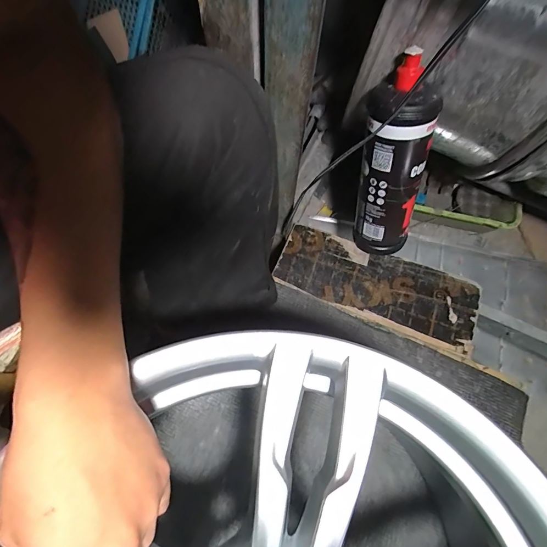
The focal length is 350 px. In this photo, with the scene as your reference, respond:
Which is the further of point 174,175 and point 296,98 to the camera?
point 296,98

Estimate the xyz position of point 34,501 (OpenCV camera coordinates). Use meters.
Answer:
(-0.120, 0.114, 0.176)

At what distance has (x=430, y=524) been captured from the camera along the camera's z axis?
0.429m

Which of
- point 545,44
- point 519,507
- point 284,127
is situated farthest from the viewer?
point 545,44

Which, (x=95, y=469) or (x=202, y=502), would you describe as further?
(x=202, y=502)

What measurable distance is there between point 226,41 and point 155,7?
1.357 feet

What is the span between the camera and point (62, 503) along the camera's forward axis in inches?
6.97

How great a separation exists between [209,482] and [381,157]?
448mm

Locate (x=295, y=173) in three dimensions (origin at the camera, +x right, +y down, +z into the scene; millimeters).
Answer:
(26, -117, 410)

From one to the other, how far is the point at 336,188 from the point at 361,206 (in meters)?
0.216

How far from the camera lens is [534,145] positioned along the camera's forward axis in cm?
42.5

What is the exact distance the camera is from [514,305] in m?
0.710

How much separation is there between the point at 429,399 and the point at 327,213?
1.769ft

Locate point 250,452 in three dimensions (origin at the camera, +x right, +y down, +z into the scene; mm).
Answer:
(-29, 223, 437)

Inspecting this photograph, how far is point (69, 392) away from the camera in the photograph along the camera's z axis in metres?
0.186

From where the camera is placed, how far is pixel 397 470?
44.6 cm

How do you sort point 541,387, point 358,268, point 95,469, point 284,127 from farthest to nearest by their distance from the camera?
1. point 541,387
2. point 358,268
3. point 284,127
4. point 95,469

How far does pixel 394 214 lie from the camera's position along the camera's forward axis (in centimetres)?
47.9

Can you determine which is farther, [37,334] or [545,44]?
[545,44]

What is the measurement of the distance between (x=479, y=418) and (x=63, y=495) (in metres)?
0.273

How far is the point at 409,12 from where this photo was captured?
0.390 m

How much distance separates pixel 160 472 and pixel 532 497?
0.846ft

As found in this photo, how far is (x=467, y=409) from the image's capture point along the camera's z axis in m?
0.264
